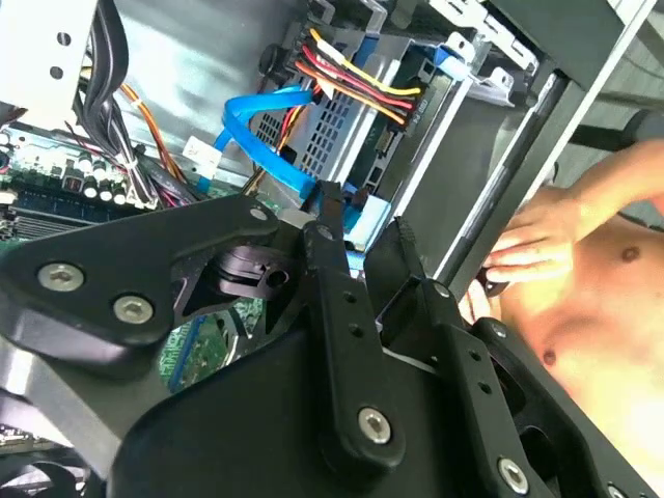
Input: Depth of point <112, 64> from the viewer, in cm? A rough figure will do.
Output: approx. 16 cm
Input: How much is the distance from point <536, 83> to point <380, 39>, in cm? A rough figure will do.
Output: approx. 8 cm
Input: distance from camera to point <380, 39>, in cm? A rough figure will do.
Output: approx. 21 cm
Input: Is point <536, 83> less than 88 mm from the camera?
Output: no
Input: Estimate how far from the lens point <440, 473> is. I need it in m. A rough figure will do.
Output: approx. 0.07 m
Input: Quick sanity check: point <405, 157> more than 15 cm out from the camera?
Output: yes
